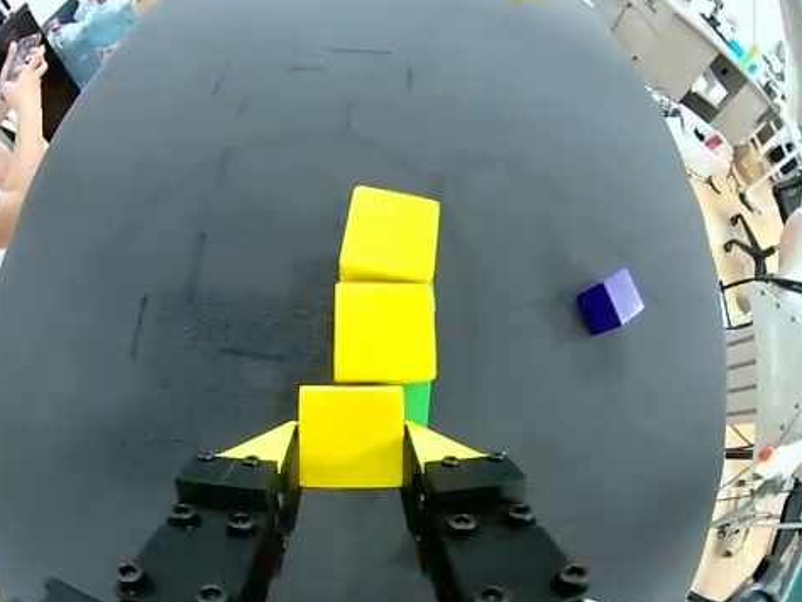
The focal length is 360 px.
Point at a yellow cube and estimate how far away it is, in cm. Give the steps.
Position in the image: (391, 232)
Edges: (346, 232), (437, 240)
Apparent span = √((437 - 346)² + (240 - 232)²) = 91 px
Actual span ≈ 3.0 cm
Distance = focal length × actual span / apparent span = 360 × 3.0 / 91 = 11.9 cm
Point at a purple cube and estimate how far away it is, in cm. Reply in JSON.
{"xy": [609, 301], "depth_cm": 17.3}
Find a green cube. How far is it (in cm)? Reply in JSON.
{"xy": [418, 393], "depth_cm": 11.9}
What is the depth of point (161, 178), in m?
0.225
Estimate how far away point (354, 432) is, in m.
0.099
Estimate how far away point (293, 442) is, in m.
0.096
